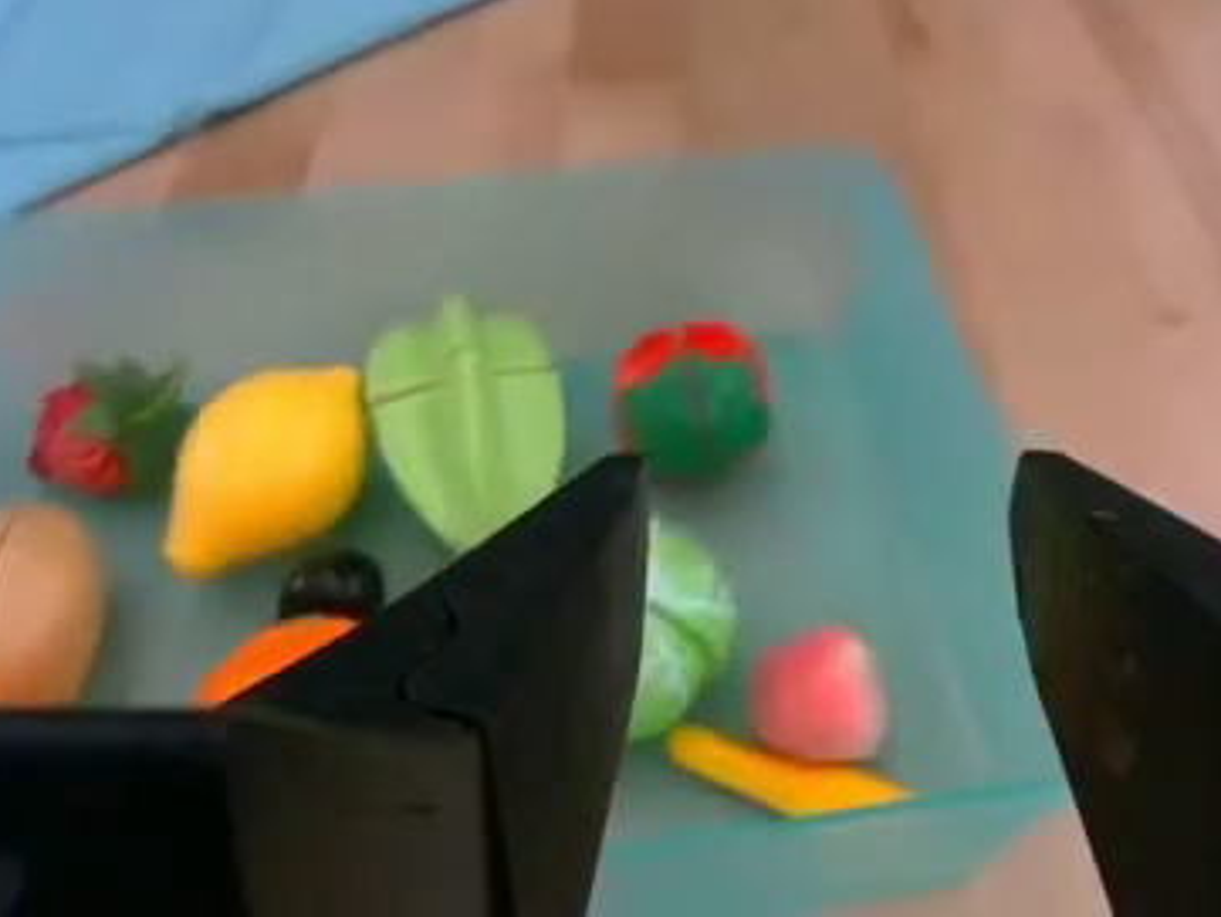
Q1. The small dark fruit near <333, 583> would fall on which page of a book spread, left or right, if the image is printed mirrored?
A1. right

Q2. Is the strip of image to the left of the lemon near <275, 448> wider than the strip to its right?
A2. no

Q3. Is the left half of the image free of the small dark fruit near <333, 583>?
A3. no

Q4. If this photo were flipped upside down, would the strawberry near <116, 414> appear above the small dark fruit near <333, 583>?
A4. no

